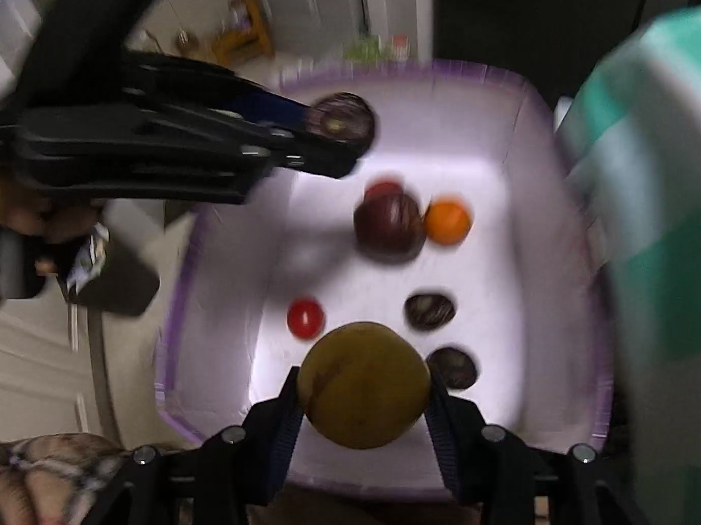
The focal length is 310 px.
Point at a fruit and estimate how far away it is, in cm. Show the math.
Location: (365, 384)
Endpoints: (313, 346), (410, 426)
Apparent span = √((410 − 313)² + (426 − 346)²) = 126 px
Real span ≈ 4.5 cm
Distance from the camera = focal length × real span ÷ apparent span = 310 × 4.5 ÷ 126 = 11.1 cm
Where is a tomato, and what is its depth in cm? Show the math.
Location: (305, 314)
Endpoints: (306, 297), (306, 339)
Apparent span = 339 − 297 = 42 px
Real span ≈ 3.5 cm
Distance from the camera = focal length × real span ÷ apparent span = 310 × 3.5 ÷ 42 = 25.8 cm
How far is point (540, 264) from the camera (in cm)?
19.9
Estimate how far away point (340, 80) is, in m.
0.236
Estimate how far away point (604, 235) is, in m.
0.119
